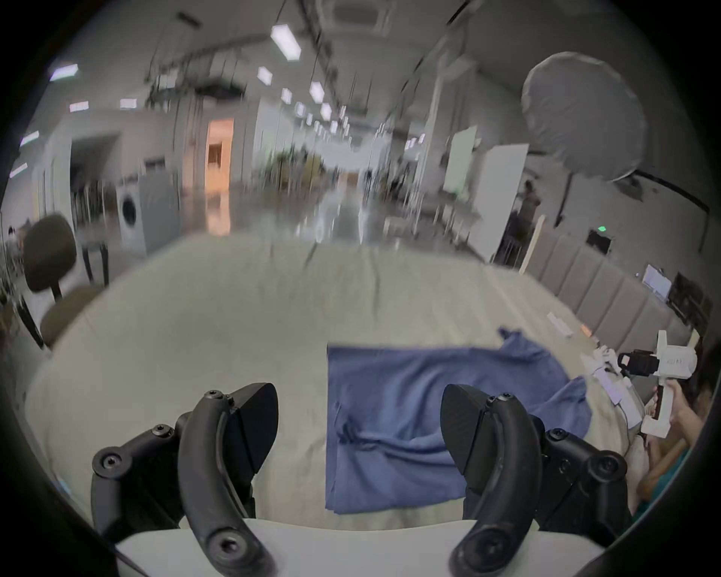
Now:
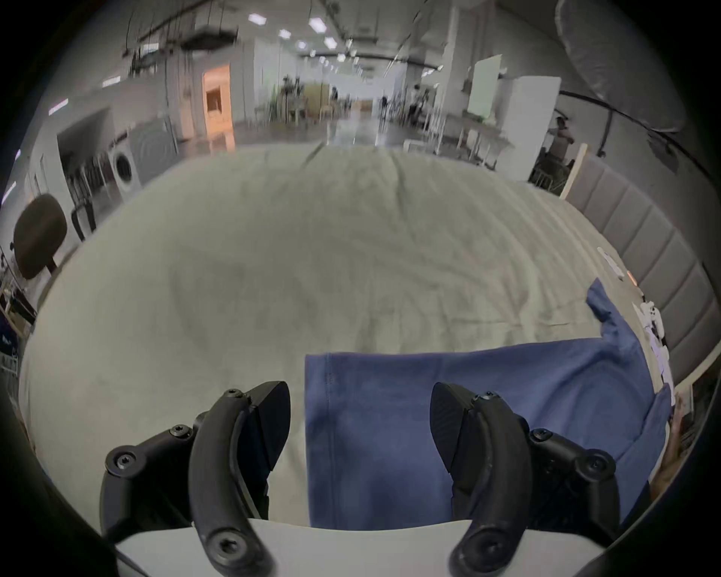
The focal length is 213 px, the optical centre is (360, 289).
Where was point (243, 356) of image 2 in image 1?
[292, 411]
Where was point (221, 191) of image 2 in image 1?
[246, 289]
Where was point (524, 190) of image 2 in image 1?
[482, 276]
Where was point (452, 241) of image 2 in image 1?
[408, 342]
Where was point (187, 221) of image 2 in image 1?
[226, 315]
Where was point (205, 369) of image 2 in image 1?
hidden
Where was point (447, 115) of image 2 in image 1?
[424, 193]
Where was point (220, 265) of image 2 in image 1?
[265, 357]
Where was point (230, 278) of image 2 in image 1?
[274, 367]
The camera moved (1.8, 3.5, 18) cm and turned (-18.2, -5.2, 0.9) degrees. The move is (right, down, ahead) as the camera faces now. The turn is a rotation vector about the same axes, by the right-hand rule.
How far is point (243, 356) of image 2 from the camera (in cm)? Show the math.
Match in image 1: (292, 411)
Lens distortion: too large to triangulate
Depth by eye: about 14.4 cm
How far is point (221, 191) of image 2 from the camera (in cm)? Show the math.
Match in image 1: (246, 289)
Lens distortion: too large to triangulate
Depth by eye: about 33.4 cm
